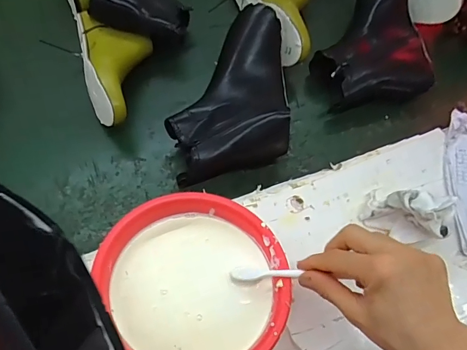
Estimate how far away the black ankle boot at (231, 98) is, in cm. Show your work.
Edges: (250, 4), (250, 168)
Physical size: about 23.5 cm
Size in the image = 168 - 4 = 164 px
Focal length: about 390 px
Distance = focal length * physical size / size in the image = 390 * 23.5 / 164 = 55.9 cm
